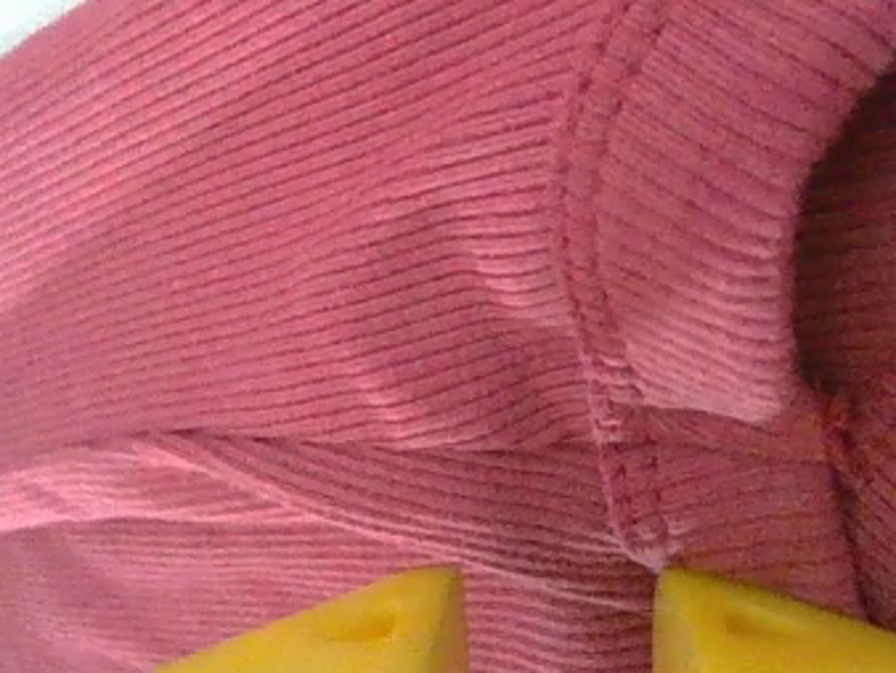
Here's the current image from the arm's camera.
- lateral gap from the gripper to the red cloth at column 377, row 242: Left by 0.7 in.
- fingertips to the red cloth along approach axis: 0.9 in.
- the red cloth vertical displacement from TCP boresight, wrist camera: Up by 1.0 in.
